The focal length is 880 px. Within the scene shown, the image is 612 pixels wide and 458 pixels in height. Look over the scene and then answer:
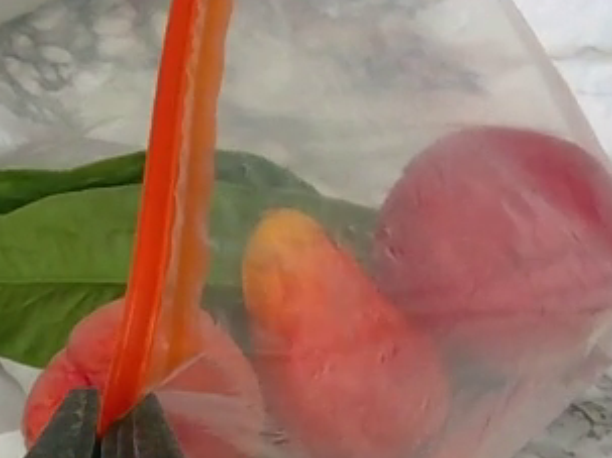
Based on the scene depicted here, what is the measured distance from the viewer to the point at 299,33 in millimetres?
454

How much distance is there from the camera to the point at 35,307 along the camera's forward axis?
0.804ft

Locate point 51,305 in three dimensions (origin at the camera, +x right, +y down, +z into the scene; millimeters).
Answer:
(-74, 22, 246)

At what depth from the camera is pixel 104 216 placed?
251mm

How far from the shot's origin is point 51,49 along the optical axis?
497 millimetres

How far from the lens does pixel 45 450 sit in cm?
10.5

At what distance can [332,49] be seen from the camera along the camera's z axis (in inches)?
17.53

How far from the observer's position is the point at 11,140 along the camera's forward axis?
481mm

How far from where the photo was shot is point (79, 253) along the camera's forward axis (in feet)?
0.81

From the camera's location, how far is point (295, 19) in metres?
0.46
